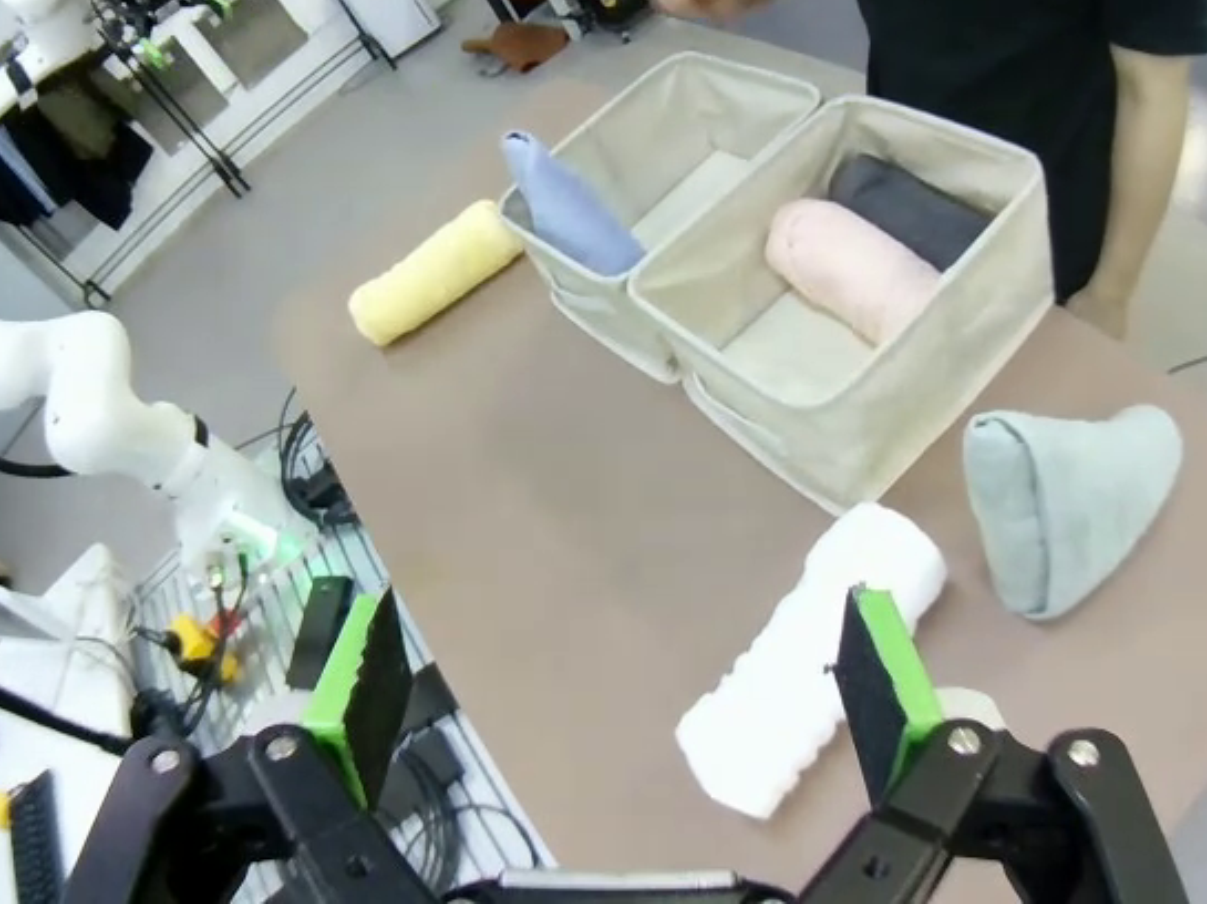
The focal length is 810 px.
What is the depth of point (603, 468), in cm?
71.7
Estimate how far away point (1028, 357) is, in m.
0.597
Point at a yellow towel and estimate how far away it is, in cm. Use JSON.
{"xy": [475, 244], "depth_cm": 91.5}
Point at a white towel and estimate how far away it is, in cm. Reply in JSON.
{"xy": [754, 732], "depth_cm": 45.5}
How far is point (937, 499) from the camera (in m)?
0.566
